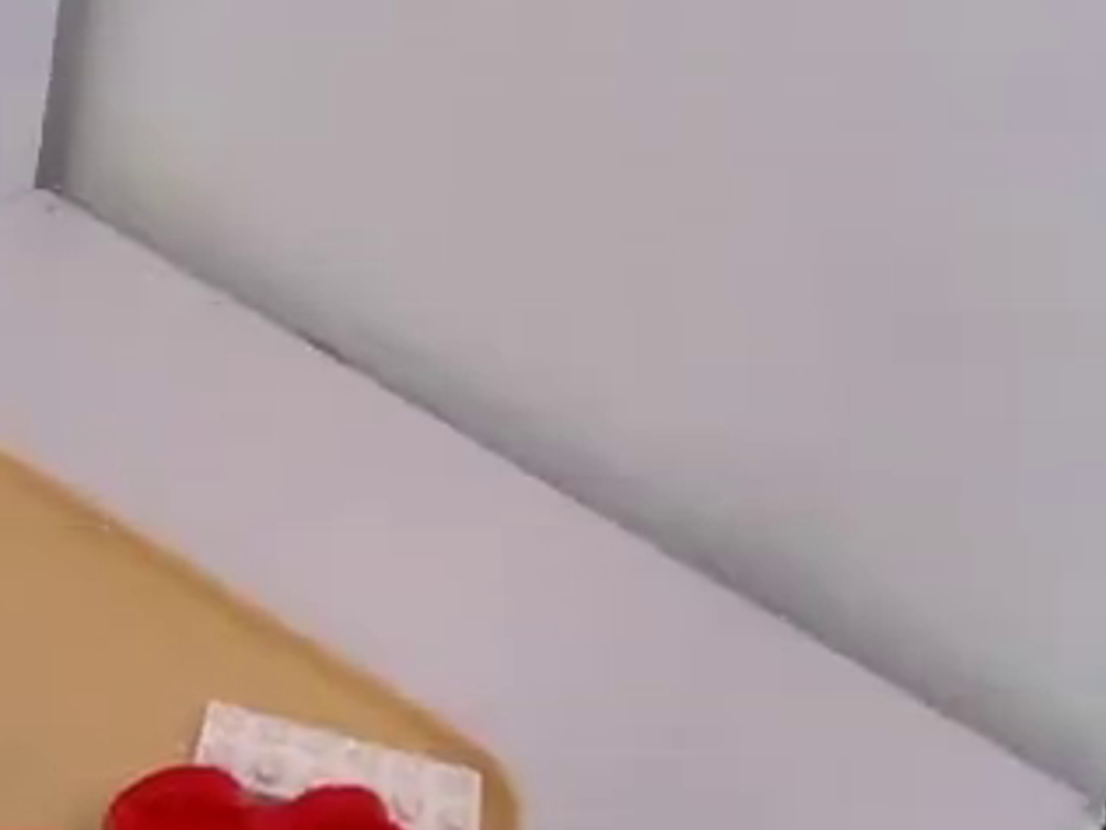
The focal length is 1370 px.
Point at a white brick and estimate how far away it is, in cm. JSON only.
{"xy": [341, 765], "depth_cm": 45.3}
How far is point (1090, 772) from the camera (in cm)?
59.0
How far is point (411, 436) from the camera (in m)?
0.632
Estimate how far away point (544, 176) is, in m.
0.605
